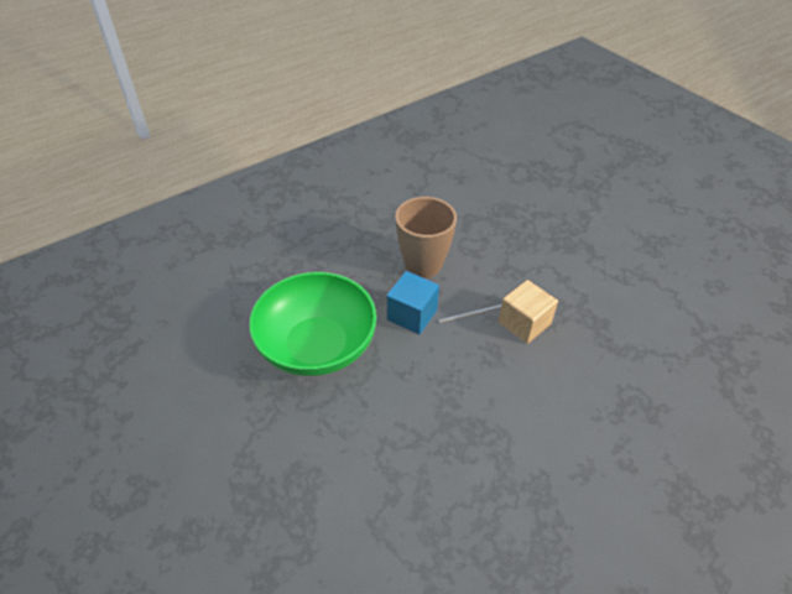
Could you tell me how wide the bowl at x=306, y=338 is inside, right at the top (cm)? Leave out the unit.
11.2
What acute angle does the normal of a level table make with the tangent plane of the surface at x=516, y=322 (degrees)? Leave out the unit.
0
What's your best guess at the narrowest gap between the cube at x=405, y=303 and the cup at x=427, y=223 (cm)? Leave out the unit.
2.1
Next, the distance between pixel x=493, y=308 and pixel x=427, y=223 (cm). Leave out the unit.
11.5
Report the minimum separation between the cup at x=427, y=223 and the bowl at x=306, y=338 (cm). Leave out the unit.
6.3
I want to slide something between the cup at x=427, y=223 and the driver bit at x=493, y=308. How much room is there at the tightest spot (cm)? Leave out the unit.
5.7
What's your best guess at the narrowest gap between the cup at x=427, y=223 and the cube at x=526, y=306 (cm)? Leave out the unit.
8.0
